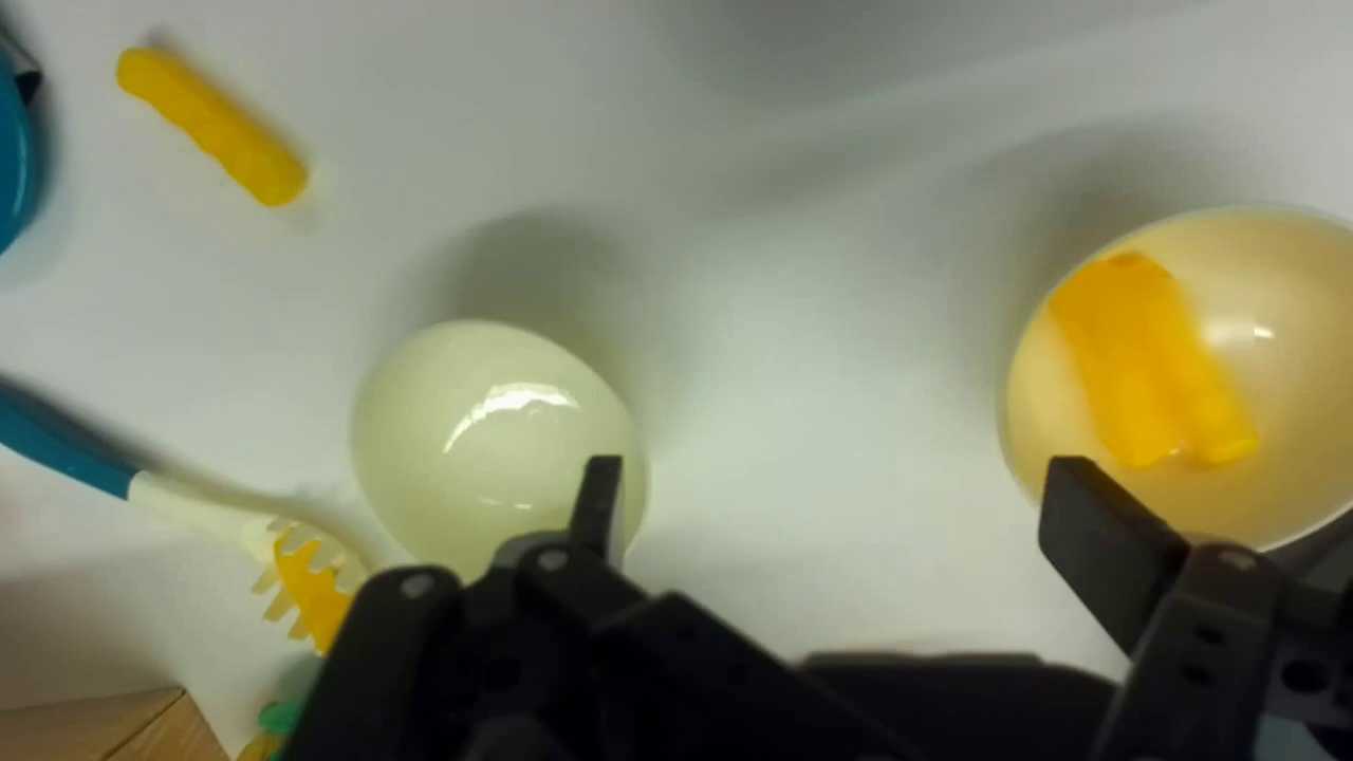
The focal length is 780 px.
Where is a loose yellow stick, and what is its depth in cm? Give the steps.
Position in the image: (212, 126)
Edges: (195, 143), (233, 98)
Size in pixels = sqrt((233 - 195)^2 + (143 - 98)^2) = 59 px
Physical size: about 1.6 cm
Distance = focal length * physical size / size in pixels = 780 * 1.6 / 59 = 21.2 cm
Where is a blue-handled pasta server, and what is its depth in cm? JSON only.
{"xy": [200, 512], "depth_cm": 26.3}
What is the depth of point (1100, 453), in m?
0.198
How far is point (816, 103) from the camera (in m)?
0.188
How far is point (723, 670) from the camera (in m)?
0.086
